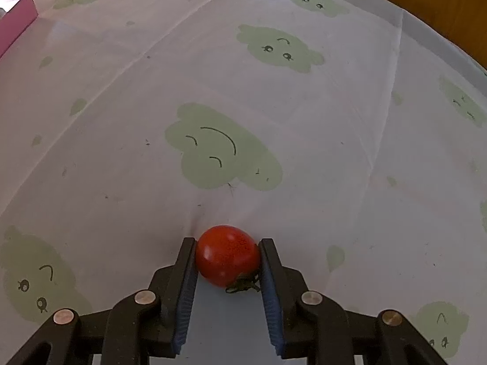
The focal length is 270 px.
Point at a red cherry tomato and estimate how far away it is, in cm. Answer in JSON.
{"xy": [227, 253], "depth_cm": 10.3}
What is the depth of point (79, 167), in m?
0.134
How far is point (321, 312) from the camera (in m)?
0.069
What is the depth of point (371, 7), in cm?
22.4
